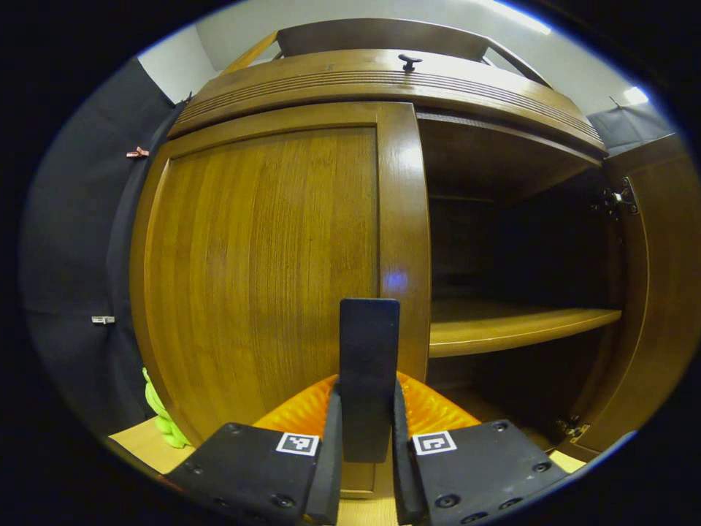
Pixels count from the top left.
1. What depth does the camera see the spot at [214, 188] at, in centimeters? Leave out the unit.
16.3
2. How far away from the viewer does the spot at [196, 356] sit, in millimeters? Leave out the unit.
156
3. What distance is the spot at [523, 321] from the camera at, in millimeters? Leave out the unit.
187
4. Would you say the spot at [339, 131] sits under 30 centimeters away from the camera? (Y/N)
Y
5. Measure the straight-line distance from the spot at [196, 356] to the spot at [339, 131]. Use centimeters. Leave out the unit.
24.2
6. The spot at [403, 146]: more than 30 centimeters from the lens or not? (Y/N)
N
